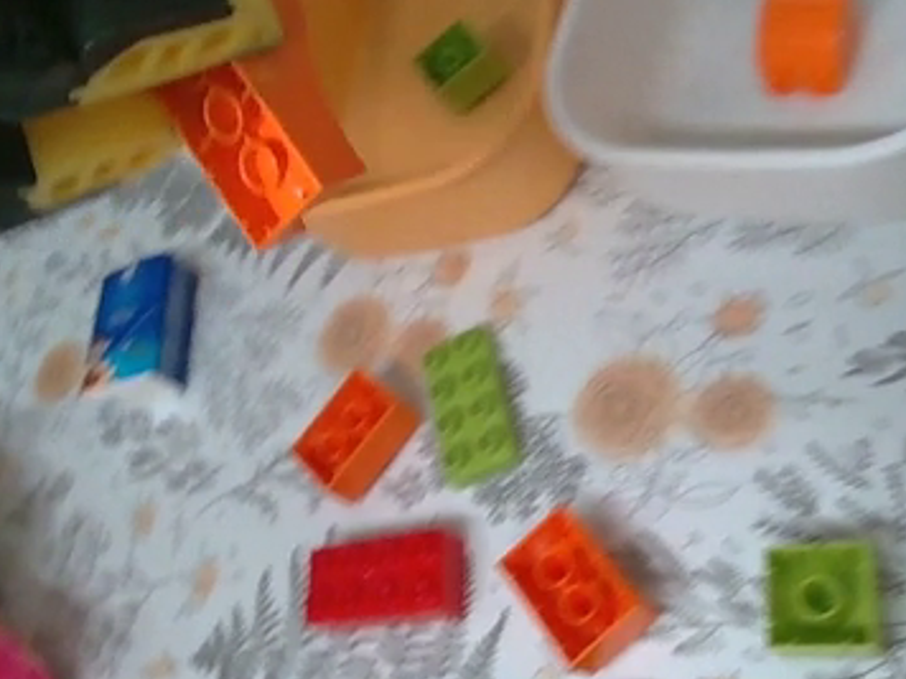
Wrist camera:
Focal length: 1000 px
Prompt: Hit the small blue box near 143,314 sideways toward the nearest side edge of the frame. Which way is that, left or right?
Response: left

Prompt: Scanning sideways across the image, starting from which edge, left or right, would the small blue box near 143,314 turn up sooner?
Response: left

